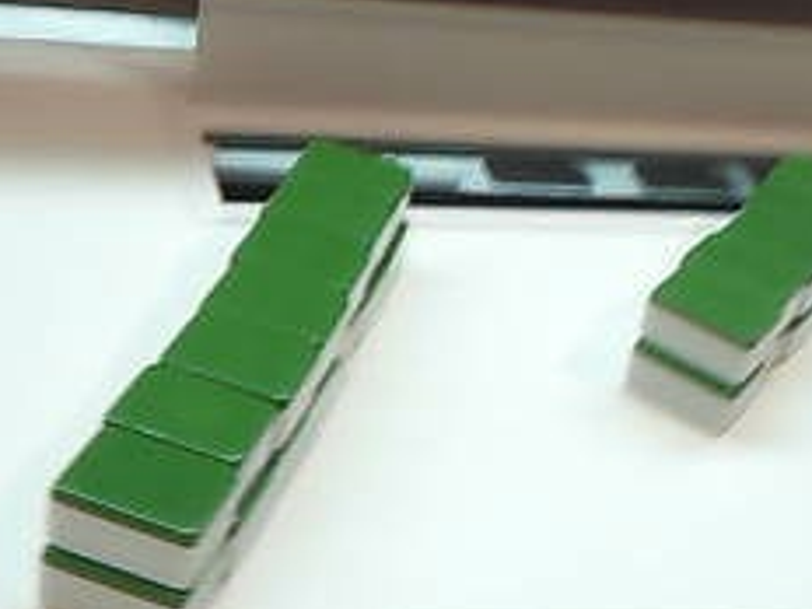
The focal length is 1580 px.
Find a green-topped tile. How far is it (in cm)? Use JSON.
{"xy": [180, 407], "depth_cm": 47.4}
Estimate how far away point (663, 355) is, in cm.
59.5
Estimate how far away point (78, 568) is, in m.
0.444
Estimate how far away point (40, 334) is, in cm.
56.2
